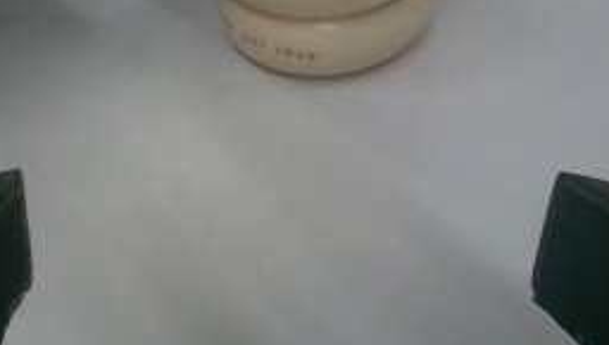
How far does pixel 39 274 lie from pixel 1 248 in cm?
13.0

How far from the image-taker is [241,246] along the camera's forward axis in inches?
7.49

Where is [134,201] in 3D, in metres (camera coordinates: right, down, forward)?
(-0.069, 0.012, 0.204)

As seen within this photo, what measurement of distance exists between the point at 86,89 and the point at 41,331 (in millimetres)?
124

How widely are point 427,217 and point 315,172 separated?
45mm

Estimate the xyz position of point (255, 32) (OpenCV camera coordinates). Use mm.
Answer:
(-22, -61, 224)

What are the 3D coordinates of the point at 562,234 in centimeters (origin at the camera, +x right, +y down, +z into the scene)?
(4.0, 1.0, 8.8)

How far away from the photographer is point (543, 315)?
173mm

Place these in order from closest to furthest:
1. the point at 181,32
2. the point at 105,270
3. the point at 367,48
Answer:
the point at 105,270 < the point at 367,48 < the point at 181,32

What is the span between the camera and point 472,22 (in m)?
0.261

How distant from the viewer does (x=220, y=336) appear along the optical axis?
170mm

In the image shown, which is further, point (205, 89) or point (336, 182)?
point (205, 89)

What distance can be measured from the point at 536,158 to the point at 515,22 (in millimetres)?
83

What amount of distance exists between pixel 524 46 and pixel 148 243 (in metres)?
0.187

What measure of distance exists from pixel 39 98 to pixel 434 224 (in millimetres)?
193

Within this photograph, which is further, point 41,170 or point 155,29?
point 155,29

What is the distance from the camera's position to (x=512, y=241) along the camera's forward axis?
18.9cm

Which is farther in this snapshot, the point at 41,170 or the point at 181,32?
the point at 181,32

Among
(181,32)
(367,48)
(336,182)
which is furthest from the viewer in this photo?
(181,32)

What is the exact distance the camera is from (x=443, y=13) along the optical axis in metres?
0.267

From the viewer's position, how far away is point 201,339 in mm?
169

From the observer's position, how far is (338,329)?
17.1 centimetres

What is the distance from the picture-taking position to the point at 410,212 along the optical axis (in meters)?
0.197
